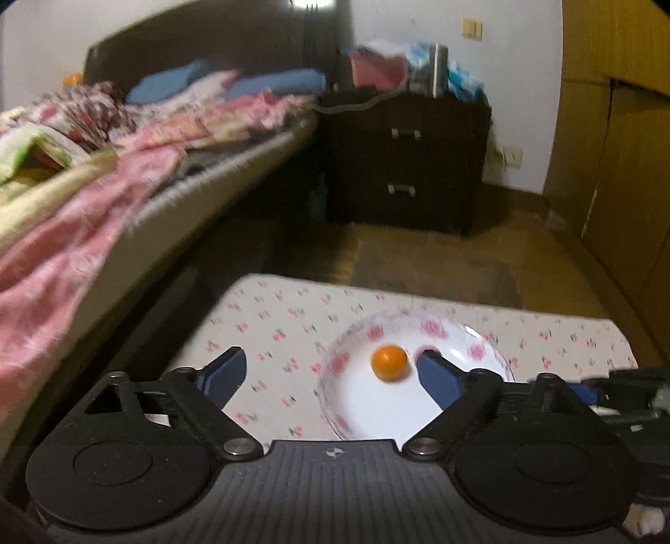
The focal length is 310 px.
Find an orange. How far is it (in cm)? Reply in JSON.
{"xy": [389, 361], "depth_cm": 28.5}
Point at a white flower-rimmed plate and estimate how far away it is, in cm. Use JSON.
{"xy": [361, 406], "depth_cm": 26.8}
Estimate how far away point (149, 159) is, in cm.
35.2
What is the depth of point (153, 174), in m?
0.331
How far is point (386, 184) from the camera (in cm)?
102.9
